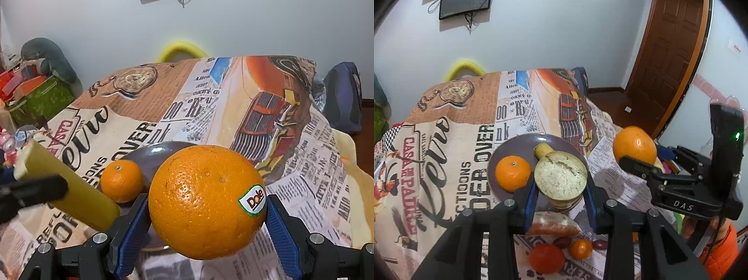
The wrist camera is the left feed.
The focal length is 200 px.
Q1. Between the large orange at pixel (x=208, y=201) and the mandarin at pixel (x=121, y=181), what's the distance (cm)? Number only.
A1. 19.3

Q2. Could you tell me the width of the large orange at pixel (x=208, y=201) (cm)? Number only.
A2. 6.2

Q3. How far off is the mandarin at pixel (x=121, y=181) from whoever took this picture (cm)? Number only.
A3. 24.7

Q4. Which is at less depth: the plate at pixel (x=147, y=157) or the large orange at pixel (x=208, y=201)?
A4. large orange

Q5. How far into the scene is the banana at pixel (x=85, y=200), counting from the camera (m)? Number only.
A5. 0.143

